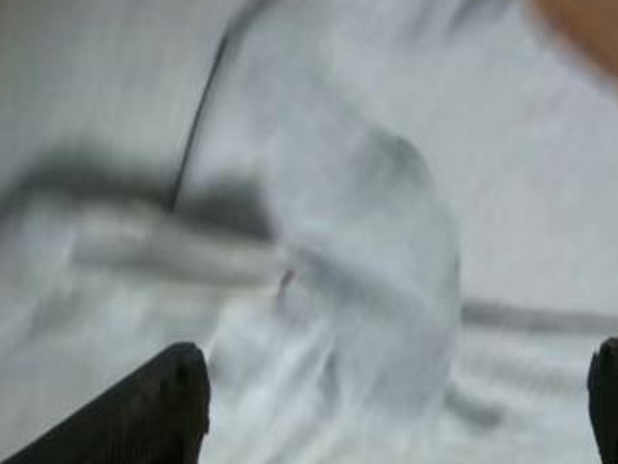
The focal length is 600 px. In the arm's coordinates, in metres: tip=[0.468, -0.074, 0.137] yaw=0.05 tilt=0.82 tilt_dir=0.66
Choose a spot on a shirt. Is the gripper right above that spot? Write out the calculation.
Shirt: at (361, 197)
Where the gripper would land: (120, 247)
Error right in the image ≈ 0.102 m
Error up in the image ≈ 0.012 m
Image right, in the arm's axes = (cos(yaw), sin(yaw)) = (cos(0.05), sin(0.05)) = (0.999, 0.050)
Image up, in the arm's axes = (-sin(yaw), cos(yaw)) = (-0.050, 0.999)
Move = error right · image right + error up · image up = 0.102 · (0.999, 0.050) + 0.012 · (-0.050, 0.999) = (0.101, 0.017) m
Goal = tip + move = (0.468, -0.074) + (0.101, 0.017) = (0.569, -0.057) m
Length of the move = √(0.101² + 0.017²) = 0.102 m
Lined up (within 0.02 m)? 0.102 ≥ 0.02, so no
